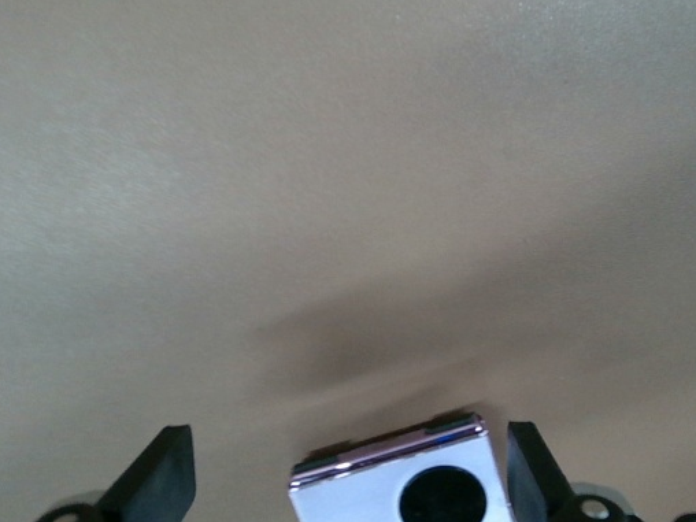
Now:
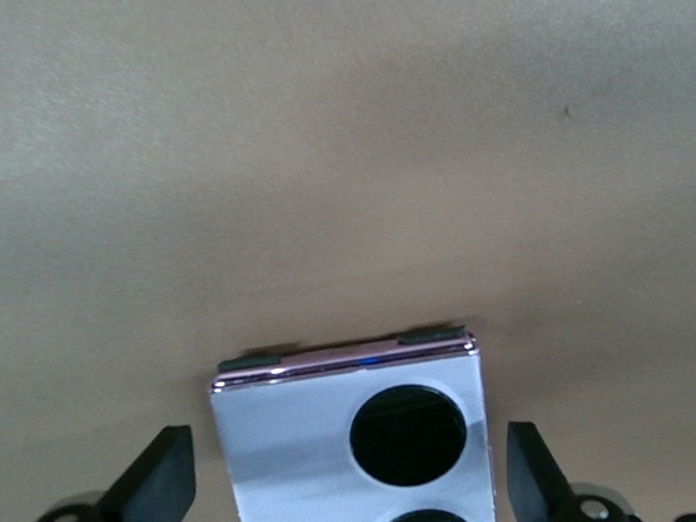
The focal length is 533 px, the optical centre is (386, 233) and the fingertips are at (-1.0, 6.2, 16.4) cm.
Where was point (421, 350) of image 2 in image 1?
[443, 437]
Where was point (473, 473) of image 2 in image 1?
out of view
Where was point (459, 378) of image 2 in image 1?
[475, 455]
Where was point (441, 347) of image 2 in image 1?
[458, 432]
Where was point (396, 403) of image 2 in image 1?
[430, 480]
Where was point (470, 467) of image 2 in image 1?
out of view
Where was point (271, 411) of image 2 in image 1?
[337, 499]
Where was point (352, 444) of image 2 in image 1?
[401, 515]
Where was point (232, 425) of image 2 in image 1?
[309, 513]
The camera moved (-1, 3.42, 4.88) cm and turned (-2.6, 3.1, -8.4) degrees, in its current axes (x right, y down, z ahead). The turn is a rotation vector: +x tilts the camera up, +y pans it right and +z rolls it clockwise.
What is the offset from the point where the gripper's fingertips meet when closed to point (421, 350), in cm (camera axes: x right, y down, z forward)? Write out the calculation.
In image 1: (443, 437)
Lens distortion: small
Without the rotation = (443, 437) rotated by (2.6, -3.1, 8.4) degrees = (385, 413)
Disparity in y = 413 - 350 = 63 px
Pixels from centre = 413 - 233 = 180 px
Depth = (focal length × move down - pixels from centre × move ahead) / disparity = (533 × 3.42 - 180 × 4.88) / 63 = (1822.86 - 878.4) / 63 = 944.46 / 63 = 15.0 cm
Right of the camera = (x - centre x) × depth / focal length = (421 - 386) × 15.0 / 533 = 1.0 cm
Down from the camera = (y - centre y) × depth / focal length = (350 - 233) × 15.0 / 533 = 3.3 cm
Offset = (right, down, depth) - fingertips = (1.0, 3.3, 15.0) - (-1.0, 6.2, 16.4) = (2.0, -2.9, -1.4) cm
If I closed now, would that point be between the fingertips? no
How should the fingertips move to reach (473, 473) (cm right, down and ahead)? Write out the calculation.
In image 1: out of view, so can't triangulate
Depth ≈ 15.2 cm
Right of the camera = (x - centre x) × depth / focal length = (473 - 386) × 15.2 / 533 = 2.5 cm
Down from the camera = (y - centre y) × depth / focal length = (473 - 233) × 15.2 / 533 = 6.8 cm
Offset = (right, down, depth) - fingertips = (2.5, 6.8, 15.2) - (-1.0, 6.2, 16.4) = (3.5, 0.6, -1.2) cm
If I closed now, would that point be between the fingertips? maybe
